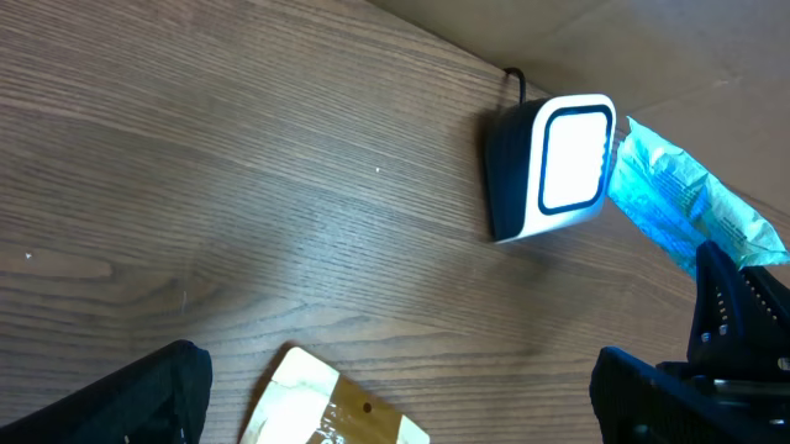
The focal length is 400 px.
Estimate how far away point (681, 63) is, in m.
0.324
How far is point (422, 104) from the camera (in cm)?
35.5
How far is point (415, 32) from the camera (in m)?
0.354
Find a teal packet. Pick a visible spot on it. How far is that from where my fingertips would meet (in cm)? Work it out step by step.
Where the fingertips would meet: at (392, 364), depth ≈ 9.5 cm
Teal packet: at (668, 193), depth ≈ 28.0 cm
Forward = object depth - fingertip depth = 28.0 - 9.5 = 18.5 cm
Right of the fingertips ≈ 19.3 cm
Down from the fingertips ≈ -5.5 cm
Straight-line distance = √(forward² + right² + down²) = √(18.5² + 19.3² + (-5.5)²) = 27.3 cm
